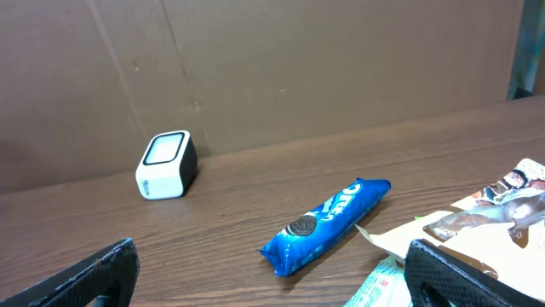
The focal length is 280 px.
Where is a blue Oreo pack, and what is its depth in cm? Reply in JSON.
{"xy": [328, 223], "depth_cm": 31.9}
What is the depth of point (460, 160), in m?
0.432
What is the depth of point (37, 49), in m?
0.574
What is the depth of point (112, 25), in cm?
55.0
